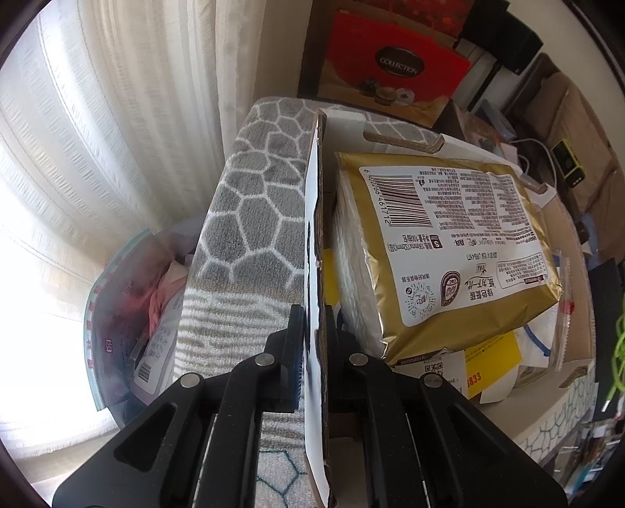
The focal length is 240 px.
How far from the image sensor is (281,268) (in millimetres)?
140

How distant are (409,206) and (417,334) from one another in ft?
0.179

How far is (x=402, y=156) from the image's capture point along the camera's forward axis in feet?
0.373

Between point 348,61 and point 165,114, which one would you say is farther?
point 348,61

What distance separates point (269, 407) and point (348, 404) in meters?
0.025

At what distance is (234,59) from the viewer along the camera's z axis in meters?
0.167

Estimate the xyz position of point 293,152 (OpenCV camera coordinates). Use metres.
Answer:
(-0.013, -0.075, 0.176)

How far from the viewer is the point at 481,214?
0.343ft

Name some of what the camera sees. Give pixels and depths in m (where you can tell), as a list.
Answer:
- clear plastic bag [129,313]
- cardboard box [315,235]: 0.080 m
- gold tissue pack [441,250]: 0.091 m
- red gift box [395,74]: 0.417 m

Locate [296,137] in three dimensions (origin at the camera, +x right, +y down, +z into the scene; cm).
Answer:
(-1.1, -9.3, 18.4)

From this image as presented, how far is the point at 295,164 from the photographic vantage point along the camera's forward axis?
17.2 cm

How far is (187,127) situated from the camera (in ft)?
0.765

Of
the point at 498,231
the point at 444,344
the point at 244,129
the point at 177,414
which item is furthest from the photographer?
the point at 244,129

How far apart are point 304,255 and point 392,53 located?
1.679 ft

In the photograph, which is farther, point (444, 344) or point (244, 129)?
point (244, 129)

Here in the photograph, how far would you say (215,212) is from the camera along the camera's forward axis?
14.9 centimetres

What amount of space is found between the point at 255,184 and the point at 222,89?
13.9 centimetres

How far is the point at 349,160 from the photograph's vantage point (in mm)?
108
